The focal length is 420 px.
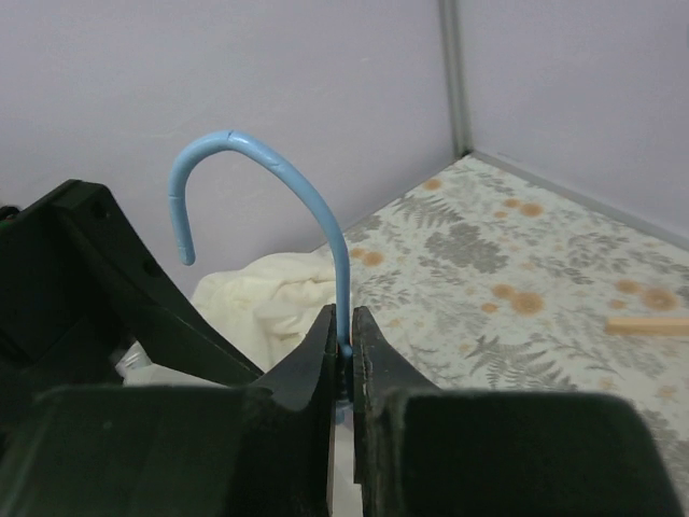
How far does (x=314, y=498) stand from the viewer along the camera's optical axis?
0.217ft

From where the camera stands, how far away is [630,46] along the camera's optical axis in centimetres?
57.1

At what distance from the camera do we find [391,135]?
2.873 feet

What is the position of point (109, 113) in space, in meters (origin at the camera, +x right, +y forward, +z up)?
(-0.342, 0.596, 0.214)

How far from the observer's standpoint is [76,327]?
184mm

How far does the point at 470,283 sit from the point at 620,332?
218 millimetres

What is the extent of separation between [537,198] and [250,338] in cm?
57.8

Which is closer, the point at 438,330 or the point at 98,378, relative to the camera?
the point at 98,378

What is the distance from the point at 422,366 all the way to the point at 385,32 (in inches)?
23.05

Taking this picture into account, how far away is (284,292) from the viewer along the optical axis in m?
0.674

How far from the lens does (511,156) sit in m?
0.878

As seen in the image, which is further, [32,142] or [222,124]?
[222,124]

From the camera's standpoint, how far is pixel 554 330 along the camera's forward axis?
59.1cm

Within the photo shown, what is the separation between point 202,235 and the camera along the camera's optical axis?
76.7 cm

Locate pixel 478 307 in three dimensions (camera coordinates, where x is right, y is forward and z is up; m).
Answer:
(0.201, 0.651, -0.068)

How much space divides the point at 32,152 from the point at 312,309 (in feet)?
1.473

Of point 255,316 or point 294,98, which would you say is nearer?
point 255,316

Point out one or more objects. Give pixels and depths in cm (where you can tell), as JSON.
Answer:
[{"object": "light blue wire hanger", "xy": [324, 206]}, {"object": "cream garment", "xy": [275, 296], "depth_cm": 67.1}]
